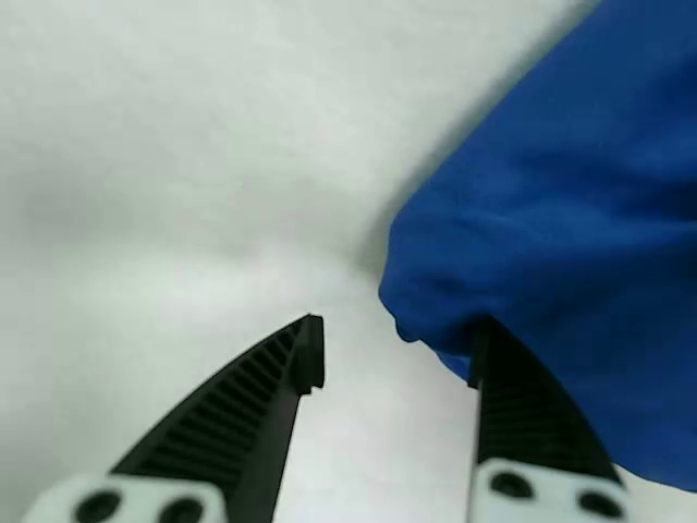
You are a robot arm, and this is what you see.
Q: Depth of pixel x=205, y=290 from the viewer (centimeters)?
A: 14.9 cm.
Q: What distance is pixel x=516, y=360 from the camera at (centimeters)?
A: 10.9 cm.
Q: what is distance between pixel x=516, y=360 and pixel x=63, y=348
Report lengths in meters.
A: 0.138 m.
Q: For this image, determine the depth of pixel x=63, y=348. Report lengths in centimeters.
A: 15.9 cm.
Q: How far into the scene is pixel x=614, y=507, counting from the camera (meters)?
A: 0.072 m.
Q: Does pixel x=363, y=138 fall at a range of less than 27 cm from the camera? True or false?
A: True.
